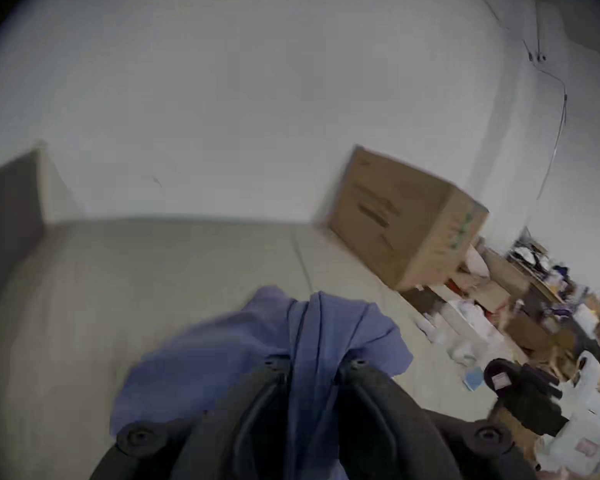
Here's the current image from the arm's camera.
What is the depth value of the spot at pixel (254, 97) in centimetres? Close to 77.8 centimetres.
Camera-wise, the spot at pixel (246, 216) or the spot at pixel (191, 168), which is closer? The spot at pixel (191, 168) is in front.
what depth is the spot at pixel (134, 316) at
Give it in centimetres. Its depth is about 39.4 centimetres.
